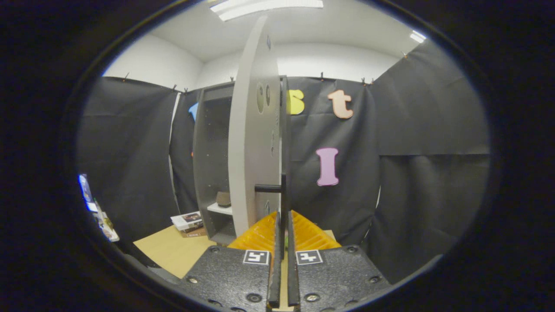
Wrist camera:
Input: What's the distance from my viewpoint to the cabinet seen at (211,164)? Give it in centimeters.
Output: 63.8 cm
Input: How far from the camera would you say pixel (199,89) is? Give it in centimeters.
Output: 108.2 cm
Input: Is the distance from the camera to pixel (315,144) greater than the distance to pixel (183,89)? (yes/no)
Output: No
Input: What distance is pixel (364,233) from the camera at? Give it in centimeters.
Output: 85.7 cm
